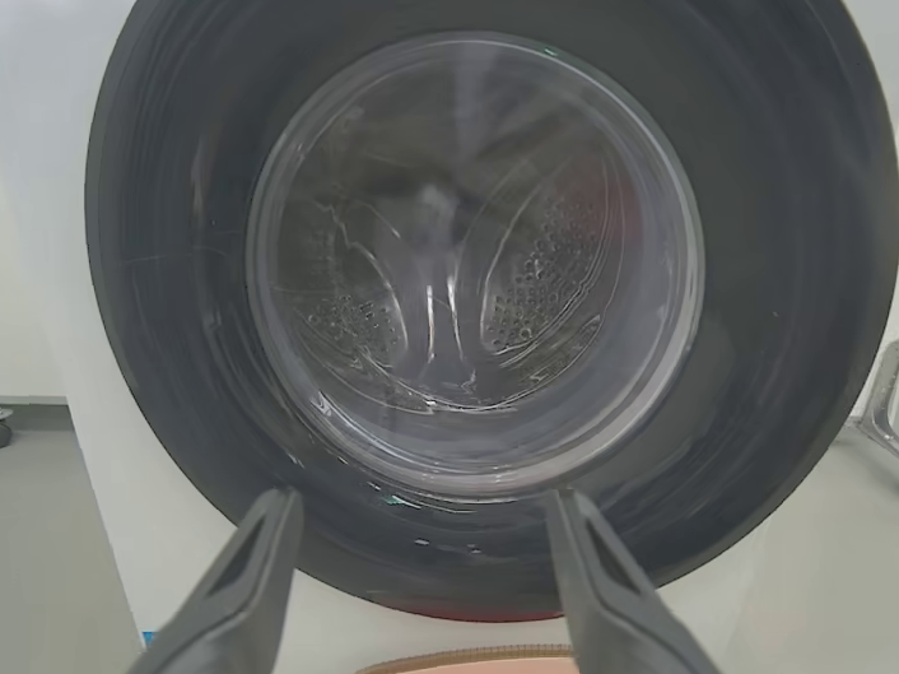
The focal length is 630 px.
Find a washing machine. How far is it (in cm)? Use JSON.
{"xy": [456, 212], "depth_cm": 43.3}
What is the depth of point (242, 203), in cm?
39.3
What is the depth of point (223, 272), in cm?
40.8
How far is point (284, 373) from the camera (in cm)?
45.1
